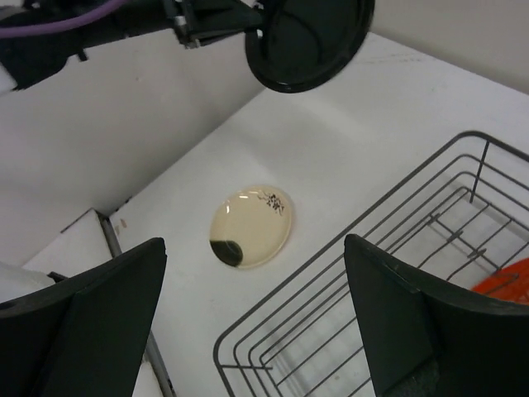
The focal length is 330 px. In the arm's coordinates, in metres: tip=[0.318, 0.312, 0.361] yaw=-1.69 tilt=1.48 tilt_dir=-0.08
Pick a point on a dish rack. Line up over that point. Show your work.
Dish rack: pixel (452, 219)
Where the gripper would land: (354, 355)
Gap right in the image: about 0.159 m
Gap up in the image: about 0.160 m
Image right, in the arm's axes = (cos(yaw), sin(yaw)) = (cos(-1.69), sin(-1.69)) = (-0.119, -0.993)
Image up, in the arm's axes = (-sin(yaw), cos(yaw)) = (0.993, -0.119)
Move = gap right * image right + gap up * image up = 0.159 * (-0.119, -0.993) + 0.160 * (0.993, -0.119) = (0.140, -0.177) m
New position = tip + move = (0.318, 0.312) + (0.140, -0.177) = (0.458, 0.135) m
Distance to move = sqrt(0.140^2 + (-0.177)^2) = 0.226 m
Lined up already (within 0.02 m)? 0.226 >= 0.02, so no
